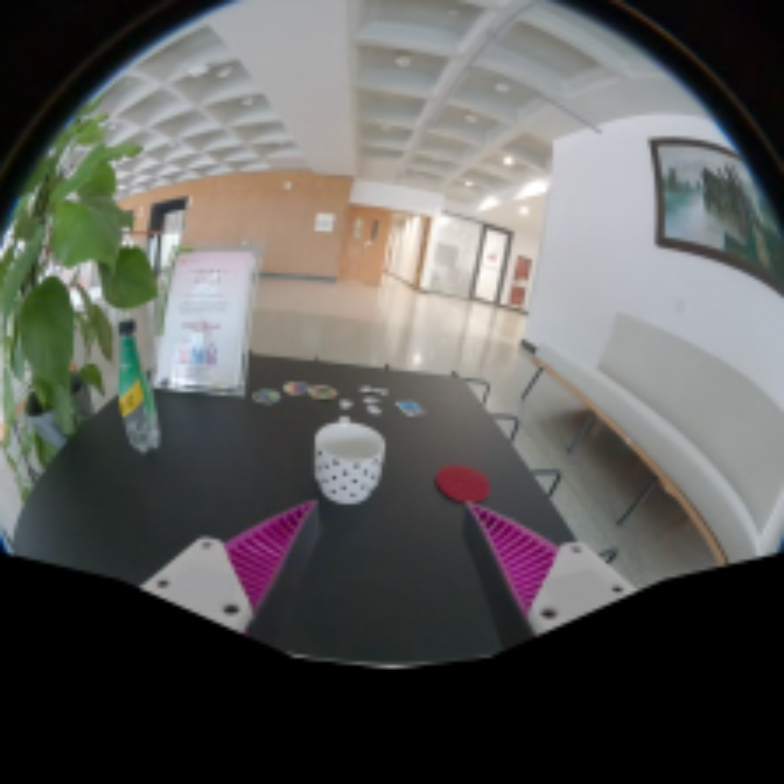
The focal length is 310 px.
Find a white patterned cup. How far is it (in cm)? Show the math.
Position in the image: (355, 474)
Endpoints: (316, 460), (383, 460)
Span in pixels = 383 - 316 = 67 px
True span: about 8.1 cm
Depth = focal length * true span / span in pixels = 310 * 8.1 / 67 = 37.5 cm
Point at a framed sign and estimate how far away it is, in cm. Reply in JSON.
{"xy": [201, 348], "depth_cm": 56.0}
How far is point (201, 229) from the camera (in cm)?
593.3
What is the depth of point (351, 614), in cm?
23.7
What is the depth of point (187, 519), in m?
0.285
